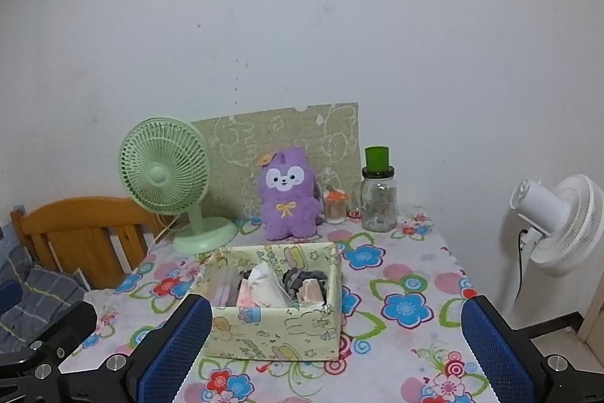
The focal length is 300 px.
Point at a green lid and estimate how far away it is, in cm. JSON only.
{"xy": [377, 157], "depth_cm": 62.7}
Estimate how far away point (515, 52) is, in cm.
64.2
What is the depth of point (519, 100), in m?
0.695
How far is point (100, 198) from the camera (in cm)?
75.5
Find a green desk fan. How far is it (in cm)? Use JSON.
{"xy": [165, 164], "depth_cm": 52.6}
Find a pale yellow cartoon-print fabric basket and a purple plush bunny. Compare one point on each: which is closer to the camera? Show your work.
Pale yellow cartoon-print fabric basket: pixel (244, 334), depth ≈ 33.5 cm
Purple plush bunny: pixel (290, 208), depth ≈ 66.8 cm
Comparison: 33.5 < 66.8
Closer to the camera: pale yellow cartoon-print fabric basket
